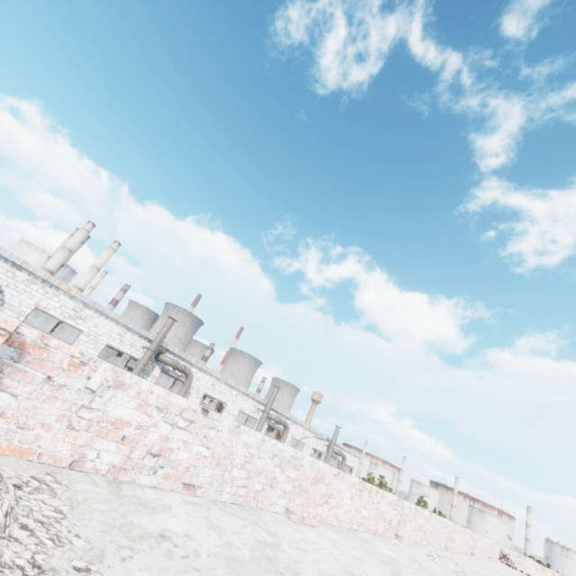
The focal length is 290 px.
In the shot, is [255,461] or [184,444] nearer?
[184,444]

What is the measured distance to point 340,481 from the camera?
5047mm

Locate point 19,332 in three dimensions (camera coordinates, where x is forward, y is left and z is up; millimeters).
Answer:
(2084, 1944, -322)

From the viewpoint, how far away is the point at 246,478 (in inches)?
140

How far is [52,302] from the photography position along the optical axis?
17.4 meters

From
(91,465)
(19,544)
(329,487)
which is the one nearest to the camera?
(19,544)

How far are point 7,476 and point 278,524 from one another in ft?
9.68

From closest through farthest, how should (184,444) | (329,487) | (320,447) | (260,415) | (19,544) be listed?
(19,544)
(184,444)
(329,487)
(260,415)
(320,447)

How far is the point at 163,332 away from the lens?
68.9ft

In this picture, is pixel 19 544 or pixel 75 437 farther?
pixel 75 437

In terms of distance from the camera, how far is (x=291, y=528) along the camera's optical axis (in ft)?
11.8

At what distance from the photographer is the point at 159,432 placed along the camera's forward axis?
280cm

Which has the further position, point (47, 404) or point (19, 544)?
point (47, 404)

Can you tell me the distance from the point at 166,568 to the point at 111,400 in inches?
52.9

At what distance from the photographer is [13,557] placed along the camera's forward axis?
4.07ft

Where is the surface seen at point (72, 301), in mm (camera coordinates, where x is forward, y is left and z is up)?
(18141, 13577, -822)

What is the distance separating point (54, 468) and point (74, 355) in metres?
0.85

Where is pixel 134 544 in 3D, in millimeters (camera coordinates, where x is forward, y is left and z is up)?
(1748, 931, -1560)

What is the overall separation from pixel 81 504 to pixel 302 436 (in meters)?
36.0

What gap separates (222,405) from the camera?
4703 cm

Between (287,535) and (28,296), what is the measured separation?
2022 cm

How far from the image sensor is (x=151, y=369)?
21.6 metres

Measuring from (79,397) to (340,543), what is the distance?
3995mm
